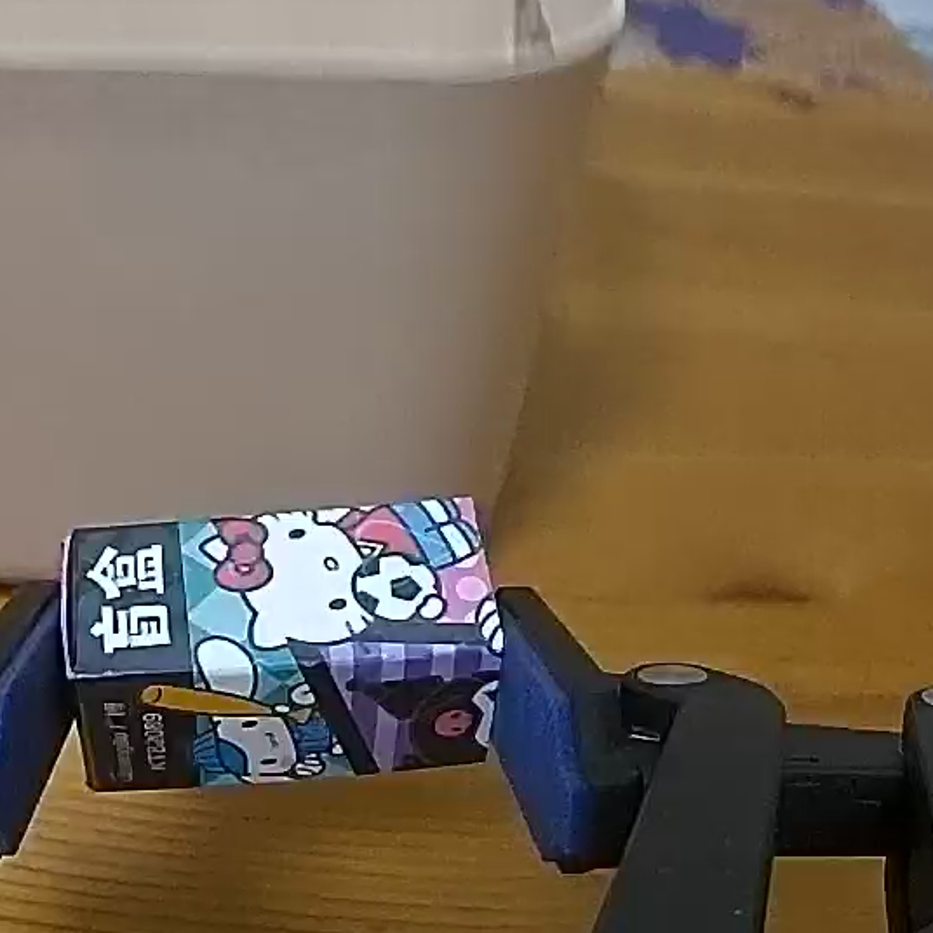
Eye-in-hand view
Someone directly in front of the camera, looking back at it, wants to face the box at (275, 646). Should they turn right or left?
right

Which vertical line of a 3x3 composition grid lies farther from the box at (275, 646): left or right?
right

